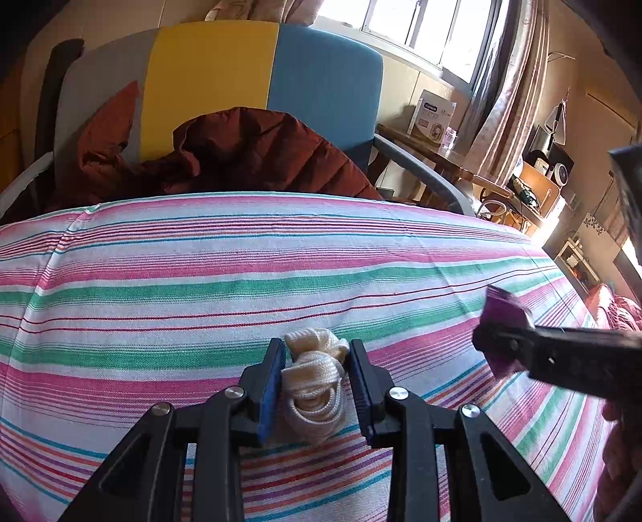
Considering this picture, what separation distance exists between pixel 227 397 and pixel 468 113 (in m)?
1.696

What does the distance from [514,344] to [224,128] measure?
423 mm

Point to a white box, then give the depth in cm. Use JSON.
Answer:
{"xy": [435, 116], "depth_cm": 78.2}

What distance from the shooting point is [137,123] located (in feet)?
1.494

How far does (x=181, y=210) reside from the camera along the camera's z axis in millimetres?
193

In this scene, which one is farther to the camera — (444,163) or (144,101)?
(444,163)

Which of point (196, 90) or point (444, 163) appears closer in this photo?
point (196, 90)

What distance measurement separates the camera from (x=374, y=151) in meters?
1.058

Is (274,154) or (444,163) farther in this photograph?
(444,163)

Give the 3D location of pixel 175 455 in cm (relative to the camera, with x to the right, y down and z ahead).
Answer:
(-4.2, 5.2, 5.1)

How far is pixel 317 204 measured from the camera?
24.8 cm

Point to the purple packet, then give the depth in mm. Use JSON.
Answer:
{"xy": [505, 312], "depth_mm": 115}

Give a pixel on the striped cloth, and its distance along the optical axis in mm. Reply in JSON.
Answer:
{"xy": [201, 281], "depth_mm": 145}

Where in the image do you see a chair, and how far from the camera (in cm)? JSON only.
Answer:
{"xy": [321, 80], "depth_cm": 56.6}

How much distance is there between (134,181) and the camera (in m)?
0.343

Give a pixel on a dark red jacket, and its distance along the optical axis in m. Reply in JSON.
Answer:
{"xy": [241, 152], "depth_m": 0.341}

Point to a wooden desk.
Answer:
[459,159]

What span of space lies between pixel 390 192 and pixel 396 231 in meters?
1.228

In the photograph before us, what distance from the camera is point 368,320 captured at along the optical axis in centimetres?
15.5

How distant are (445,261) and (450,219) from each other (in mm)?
138

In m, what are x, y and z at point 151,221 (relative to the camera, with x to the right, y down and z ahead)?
(-0.142, -0.051, 0.175)

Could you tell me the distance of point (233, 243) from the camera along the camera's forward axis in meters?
0.177

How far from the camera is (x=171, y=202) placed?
0.654ft
